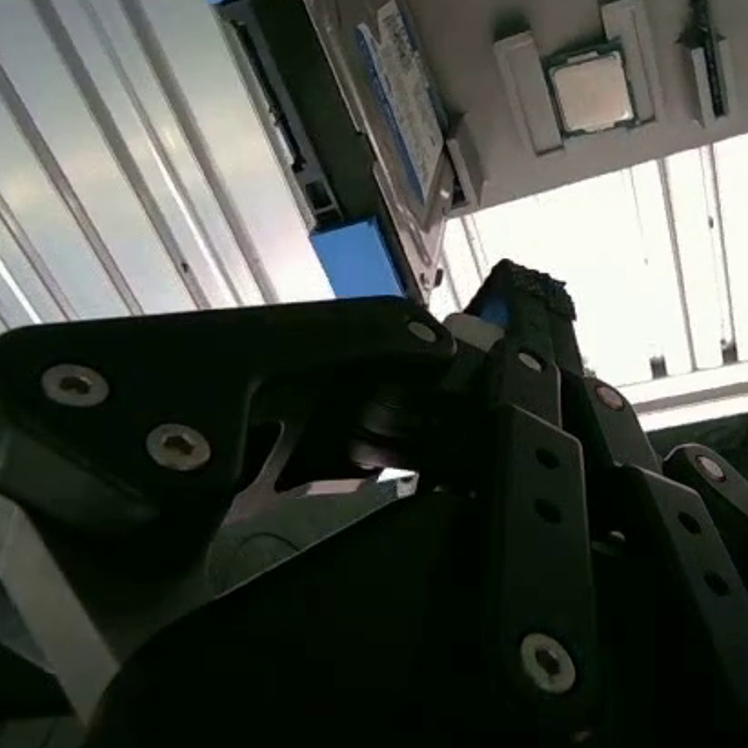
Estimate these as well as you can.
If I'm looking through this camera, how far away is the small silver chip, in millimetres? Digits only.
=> 318
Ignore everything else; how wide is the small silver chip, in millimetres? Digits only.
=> 31
